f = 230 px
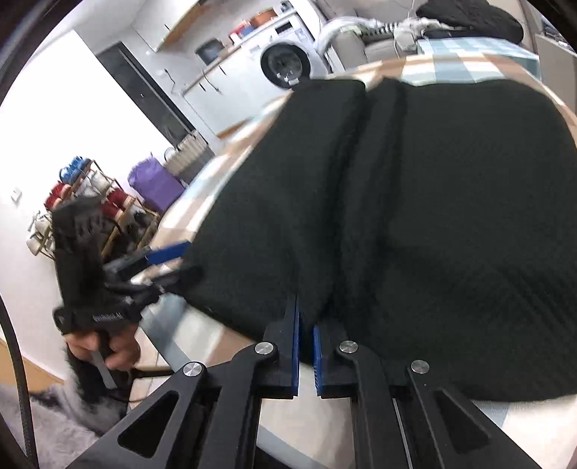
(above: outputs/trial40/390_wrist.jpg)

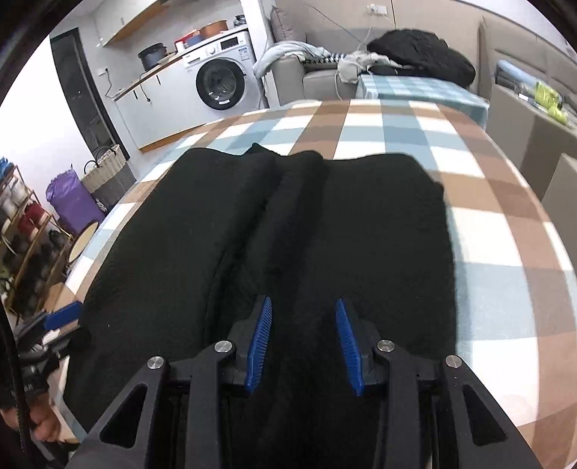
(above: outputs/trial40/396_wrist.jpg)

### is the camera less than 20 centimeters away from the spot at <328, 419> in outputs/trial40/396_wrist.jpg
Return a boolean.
True

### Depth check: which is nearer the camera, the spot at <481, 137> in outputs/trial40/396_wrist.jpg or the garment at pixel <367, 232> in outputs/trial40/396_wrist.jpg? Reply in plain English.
The spot at <481, 137> in outputs/trial40/396_wrist.jpg and the garment at pixel <367, 232> in outputs/trial40/396_wrist.jpg differ in depth, and the closer of them is the garment at pixel <367, 232> in outputs/trial40/396_wrist.jpg.

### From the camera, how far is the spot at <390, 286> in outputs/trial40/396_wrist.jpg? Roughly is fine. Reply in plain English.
The camera is separated from the spot at <390, 286> in outputs/trial40/396_wrist.jpg by 13 centimeters.

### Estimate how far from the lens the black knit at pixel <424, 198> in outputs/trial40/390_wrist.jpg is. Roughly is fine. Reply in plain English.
Along the camera's viewing axis, the black knit at pixel <424, 198> in outputs/trial40/390_wrist.jpg is 14 centimeters out.

